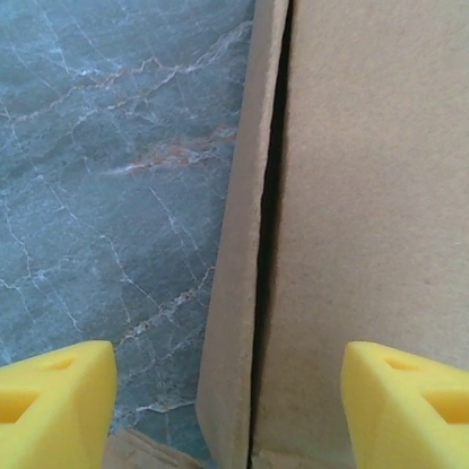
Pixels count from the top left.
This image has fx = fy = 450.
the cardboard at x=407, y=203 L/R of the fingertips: right
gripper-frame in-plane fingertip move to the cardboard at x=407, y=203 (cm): 4.4 right; 2.3 up
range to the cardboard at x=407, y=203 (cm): 10.9
